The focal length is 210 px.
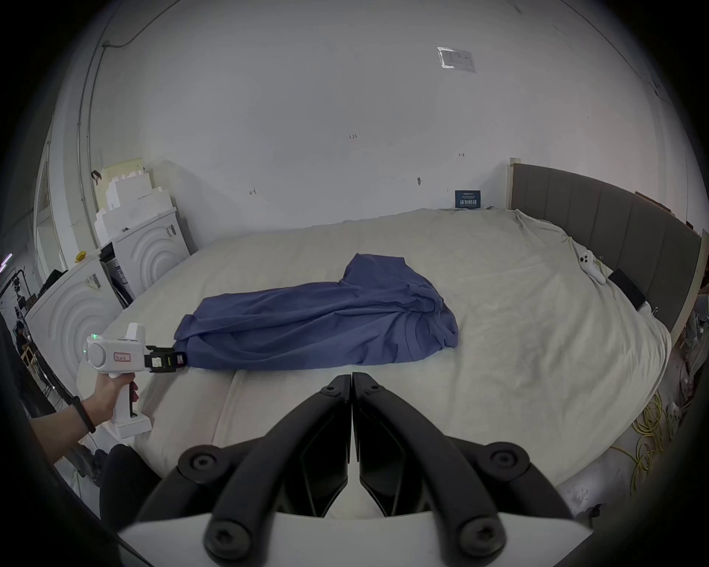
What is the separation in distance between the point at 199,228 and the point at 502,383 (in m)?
1.771

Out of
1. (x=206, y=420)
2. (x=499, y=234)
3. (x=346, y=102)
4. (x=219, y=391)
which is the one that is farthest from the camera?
(x=346, y=102)

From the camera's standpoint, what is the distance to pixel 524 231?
2.167ft

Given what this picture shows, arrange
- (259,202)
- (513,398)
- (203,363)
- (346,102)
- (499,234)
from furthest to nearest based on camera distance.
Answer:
1. (259,202)
2. (346,102)
3. (499,234)
4. (203,363)
5. (513,398)

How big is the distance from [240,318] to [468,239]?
75.5cm

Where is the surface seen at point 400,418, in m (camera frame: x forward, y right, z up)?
(0.064, 0.016, -0.048)

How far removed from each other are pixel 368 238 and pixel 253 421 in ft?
2.326

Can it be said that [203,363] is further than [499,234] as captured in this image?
No

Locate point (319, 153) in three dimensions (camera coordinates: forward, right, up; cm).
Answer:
(100.6, -19.2, 72.3)

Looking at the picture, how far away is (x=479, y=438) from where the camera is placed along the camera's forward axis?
7.53 inches

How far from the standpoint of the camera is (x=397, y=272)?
1.745ft

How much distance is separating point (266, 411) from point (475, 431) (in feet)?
0.995

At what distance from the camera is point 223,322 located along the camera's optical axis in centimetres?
42.9

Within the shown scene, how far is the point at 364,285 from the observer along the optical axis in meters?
0.490

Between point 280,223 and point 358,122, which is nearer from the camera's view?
point 358,122

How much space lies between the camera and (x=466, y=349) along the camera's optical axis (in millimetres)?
320

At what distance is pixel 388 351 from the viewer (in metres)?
0.326

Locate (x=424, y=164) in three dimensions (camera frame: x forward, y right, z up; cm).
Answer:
(101.6, 38.8, 67.0)

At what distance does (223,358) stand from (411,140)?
125.2 cm

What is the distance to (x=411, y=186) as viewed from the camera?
1087mm

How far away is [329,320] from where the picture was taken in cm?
39.3

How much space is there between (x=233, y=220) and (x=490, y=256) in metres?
1.424
